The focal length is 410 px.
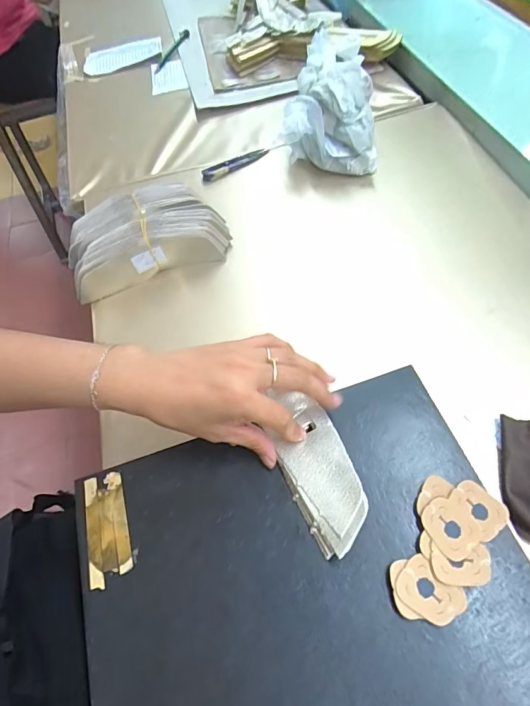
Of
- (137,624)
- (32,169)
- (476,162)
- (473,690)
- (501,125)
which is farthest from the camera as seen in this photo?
(32,169)

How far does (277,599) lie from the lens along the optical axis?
11.20 inches

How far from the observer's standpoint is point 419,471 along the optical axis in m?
0.321

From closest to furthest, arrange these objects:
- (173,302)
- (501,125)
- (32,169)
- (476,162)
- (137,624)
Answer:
(137,624) < (173,302) < (476,162) < (501,125) < (32,169)

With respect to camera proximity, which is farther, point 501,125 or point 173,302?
point 501,125

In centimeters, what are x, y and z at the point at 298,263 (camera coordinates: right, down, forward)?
(4.1, -10.8, 50.0)

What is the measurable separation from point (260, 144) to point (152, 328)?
0.315 metres

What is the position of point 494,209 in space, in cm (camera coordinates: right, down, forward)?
(26.6, -16.6, 47.9)

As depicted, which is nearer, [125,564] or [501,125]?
[125,564]

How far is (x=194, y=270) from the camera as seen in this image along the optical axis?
47.9 cm

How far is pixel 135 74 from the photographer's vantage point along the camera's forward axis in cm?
71.5

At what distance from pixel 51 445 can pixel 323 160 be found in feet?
3.658

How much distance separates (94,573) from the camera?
0.998ft

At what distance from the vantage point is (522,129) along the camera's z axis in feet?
2.976

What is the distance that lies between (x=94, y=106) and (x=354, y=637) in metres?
0.821

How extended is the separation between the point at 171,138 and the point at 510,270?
49.6 centimetres

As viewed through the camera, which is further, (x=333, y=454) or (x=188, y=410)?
(x=333, y=454)

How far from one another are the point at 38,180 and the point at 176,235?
140.8 centimetres

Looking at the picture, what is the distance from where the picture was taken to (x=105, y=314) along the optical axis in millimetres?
467

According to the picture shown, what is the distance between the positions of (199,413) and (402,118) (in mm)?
543

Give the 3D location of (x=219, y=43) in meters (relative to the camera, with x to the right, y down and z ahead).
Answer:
(-0.078, -0.535, 0.714)

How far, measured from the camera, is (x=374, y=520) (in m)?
0.306

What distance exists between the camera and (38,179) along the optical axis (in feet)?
5.013
